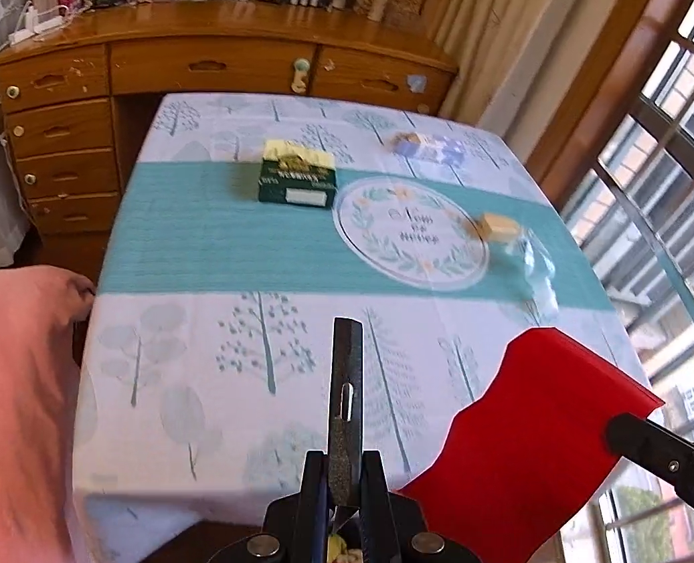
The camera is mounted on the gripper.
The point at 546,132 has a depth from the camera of 32 inches.
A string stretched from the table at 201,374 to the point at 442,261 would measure 12 inches.
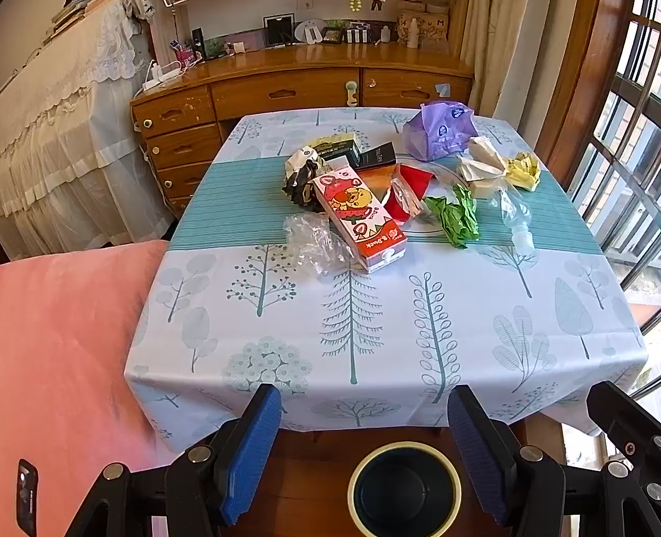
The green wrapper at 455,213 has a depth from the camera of 14 inches.
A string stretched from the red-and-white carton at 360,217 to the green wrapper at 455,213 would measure 5 inches.
